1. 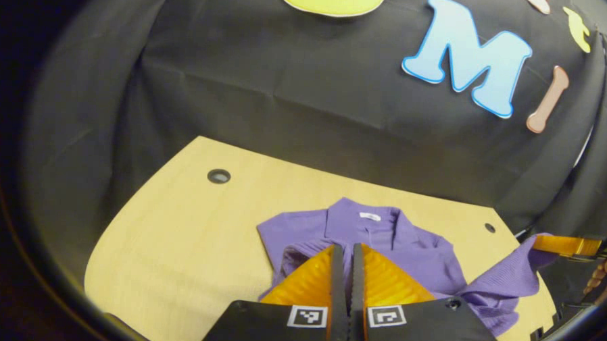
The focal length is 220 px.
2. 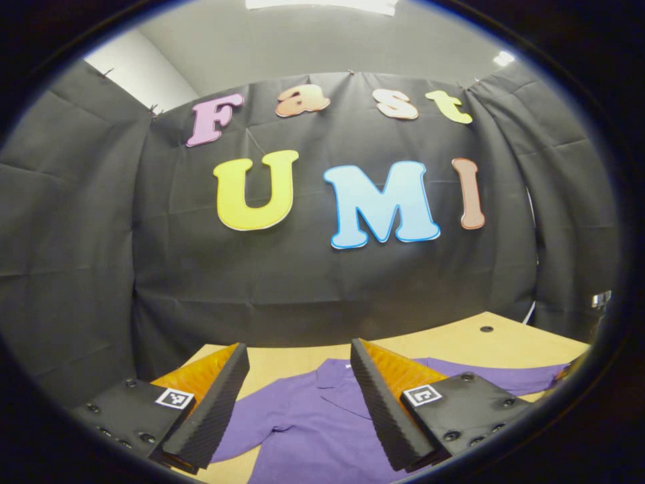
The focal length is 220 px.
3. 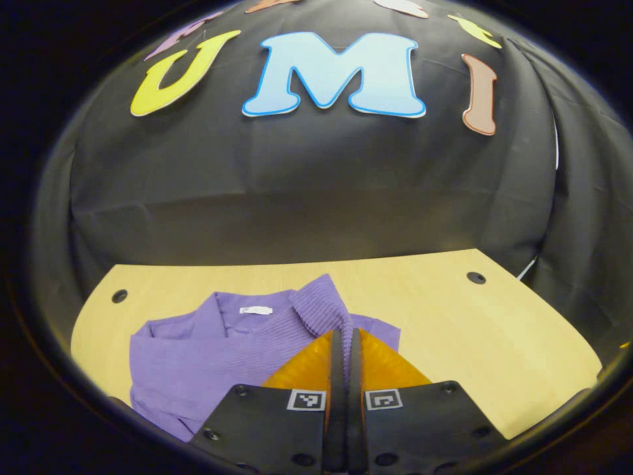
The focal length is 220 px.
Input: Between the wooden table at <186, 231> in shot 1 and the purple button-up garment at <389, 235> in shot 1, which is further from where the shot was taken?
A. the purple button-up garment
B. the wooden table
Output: A
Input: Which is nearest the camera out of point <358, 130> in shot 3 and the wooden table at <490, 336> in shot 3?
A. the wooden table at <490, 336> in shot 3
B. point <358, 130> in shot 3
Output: A
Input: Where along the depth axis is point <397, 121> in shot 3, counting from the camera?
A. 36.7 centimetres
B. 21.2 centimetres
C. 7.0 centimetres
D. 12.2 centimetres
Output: A
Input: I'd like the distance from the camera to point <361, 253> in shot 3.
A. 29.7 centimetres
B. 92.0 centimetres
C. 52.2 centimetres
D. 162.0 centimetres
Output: C
